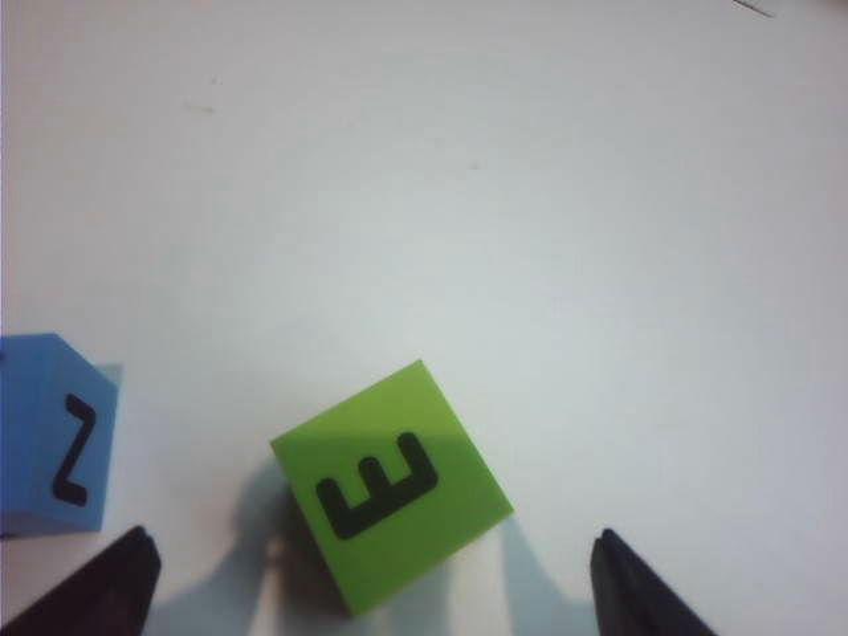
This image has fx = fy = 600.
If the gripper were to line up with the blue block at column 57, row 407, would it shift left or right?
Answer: From what I can see, left.
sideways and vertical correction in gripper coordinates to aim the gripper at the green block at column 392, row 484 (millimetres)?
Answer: It's 3 millimetres left and 44 millimetres down.
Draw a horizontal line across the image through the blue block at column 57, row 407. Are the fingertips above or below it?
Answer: The fingertips appear below the blue block at column 57, row 407 in the image.
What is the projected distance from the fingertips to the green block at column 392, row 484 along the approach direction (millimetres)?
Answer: 55 millimetres along the approach axis.
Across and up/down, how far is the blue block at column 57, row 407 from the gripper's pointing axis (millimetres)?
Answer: It's 101 millimetres left and 33 millimetres down.
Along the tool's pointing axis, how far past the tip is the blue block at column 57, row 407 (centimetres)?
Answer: Roughly 7.2 centimetres.
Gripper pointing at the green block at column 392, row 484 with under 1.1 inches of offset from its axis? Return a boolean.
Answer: False
